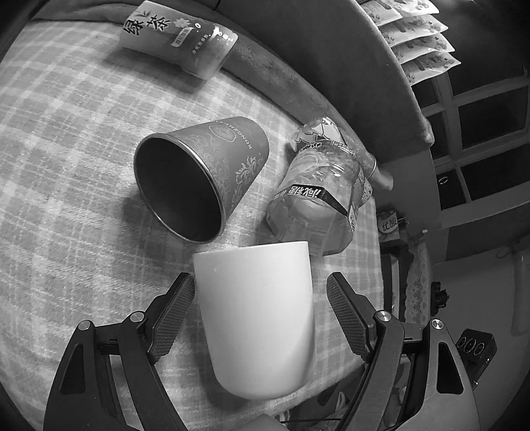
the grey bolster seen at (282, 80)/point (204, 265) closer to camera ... point (204, 265)
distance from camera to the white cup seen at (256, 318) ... 9 cm
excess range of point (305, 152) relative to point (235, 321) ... 10 cm
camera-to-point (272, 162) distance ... 22 cm
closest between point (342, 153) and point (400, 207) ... point (342, 153)
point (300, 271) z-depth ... 10 cm
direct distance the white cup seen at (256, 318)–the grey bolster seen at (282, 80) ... 27 cm
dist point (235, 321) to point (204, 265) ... 3 cm
